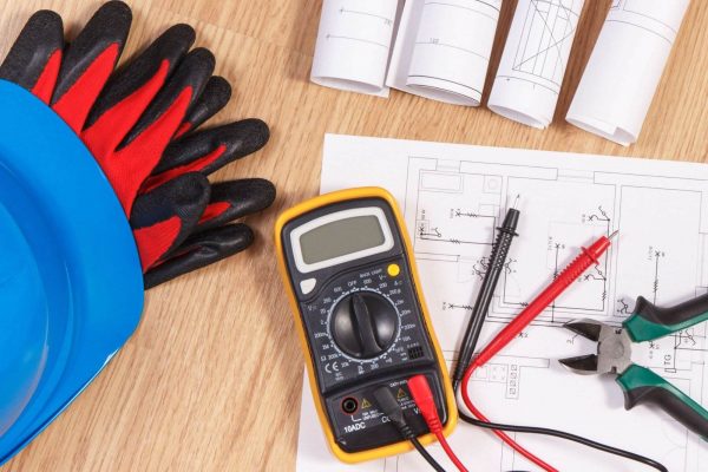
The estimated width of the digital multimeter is 3.5 inches.
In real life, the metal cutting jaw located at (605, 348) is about 2.0 inches long.
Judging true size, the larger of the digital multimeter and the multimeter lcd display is the digital multimeter.
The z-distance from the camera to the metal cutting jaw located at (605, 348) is 34.4 inches.
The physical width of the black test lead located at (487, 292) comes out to 0.4 inches.
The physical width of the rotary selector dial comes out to 1.8 inches.
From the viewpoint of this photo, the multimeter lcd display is 33.6 inches away.
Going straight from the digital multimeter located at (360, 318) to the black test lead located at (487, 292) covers 3.8 inches.
